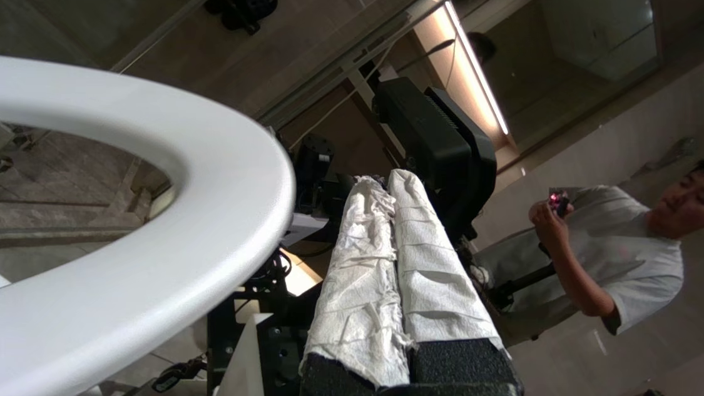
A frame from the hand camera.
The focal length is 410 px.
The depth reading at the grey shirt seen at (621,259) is 1.2 m.
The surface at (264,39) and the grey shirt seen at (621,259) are 1.5 m apart.
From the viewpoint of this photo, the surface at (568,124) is 1.8 m away.
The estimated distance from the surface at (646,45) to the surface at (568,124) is 0.4 m.
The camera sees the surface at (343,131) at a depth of 1.4 m.
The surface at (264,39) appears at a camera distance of 1.6 m.
